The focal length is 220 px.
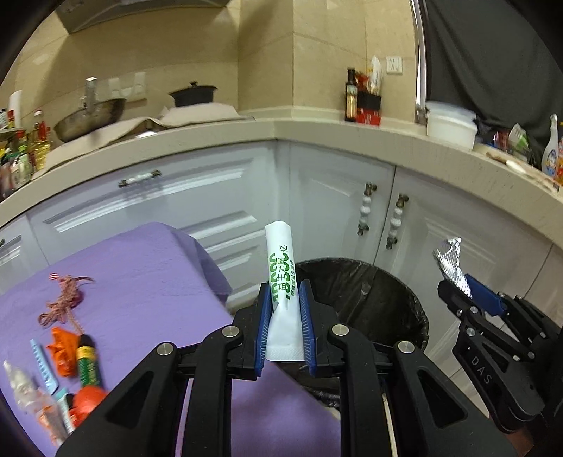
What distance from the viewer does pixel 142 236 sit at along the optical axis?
0.340m

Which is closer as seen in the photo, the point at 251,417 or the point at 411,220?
the point at 251,417

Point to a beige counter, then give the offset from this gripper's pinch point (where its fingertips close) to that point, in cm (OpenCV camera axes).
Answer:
[352,135], offset (13.5, -23.6, 25.4)

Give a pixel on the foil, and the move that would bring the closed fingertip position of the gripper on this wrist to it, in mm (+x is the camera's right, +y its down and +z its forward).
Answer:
(452, 264), offset (153, -10, 22)

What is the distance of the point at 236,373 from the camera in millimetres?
64

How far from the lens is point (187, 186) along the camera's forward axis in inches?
21.31

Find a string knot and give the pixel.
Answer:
(67, 299)

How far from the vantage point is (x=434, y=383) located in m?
0.046

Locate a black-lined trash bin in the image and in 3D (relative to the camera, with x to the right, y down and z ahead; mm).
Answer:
(384, 299), at (187, 118, 365)

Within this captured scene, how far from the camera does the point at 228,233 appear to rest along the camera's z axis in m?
0.690

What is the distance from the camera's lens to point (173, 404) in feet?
0.159

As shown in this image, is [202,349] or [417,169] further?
[417,169]

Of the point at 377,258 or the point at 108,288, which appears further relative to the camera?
the point at 377,258

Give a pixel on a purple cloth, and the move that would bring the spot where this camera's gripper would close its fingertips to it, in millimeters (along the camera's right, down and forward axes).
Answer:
(141, 281), offset (-192, 26, 108)

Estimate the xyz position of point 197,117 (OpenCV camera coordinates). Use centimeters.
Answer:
(-26.4, -35.9, 54.1)

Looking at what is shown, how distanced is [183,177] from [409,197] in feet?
1.778

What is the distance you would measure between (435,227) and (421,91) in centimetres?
77.5

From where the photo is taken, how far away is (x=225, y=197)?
2.055 ft

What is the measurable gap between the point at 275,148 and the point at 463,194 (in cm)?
54.6

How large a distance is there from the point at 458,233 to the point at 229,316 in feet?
1.236

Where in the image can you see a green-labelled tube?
[88,362]

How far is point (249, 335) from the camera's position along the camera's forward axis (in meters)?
0.080

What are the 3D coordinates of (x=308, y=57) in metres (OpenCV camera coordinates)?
(0.088, -0.670, 0.596)
